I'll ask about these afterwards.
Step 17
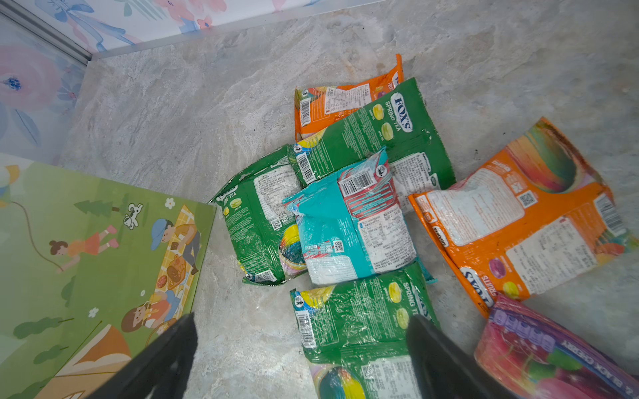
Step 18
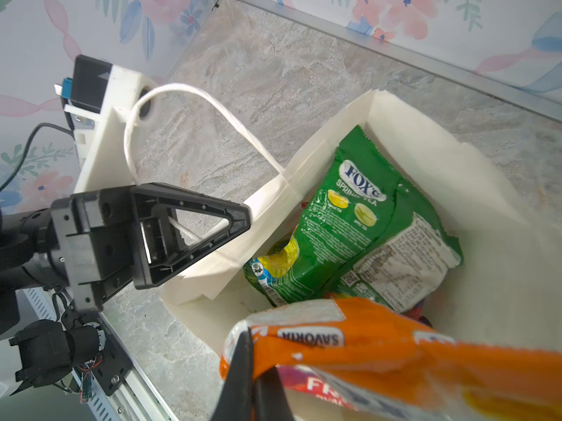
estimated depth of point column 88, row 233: 11.9 centimeters
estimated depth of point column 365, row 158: 17.8 centimeters
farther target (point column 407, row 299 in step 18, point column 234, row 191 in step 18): point column 234, row 191 in step 18
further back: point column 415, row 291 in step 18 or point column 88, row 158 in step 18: point column 415, row 291 in step 18
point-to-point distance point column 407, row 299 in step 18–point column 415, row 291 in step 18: 0.8 centimeters
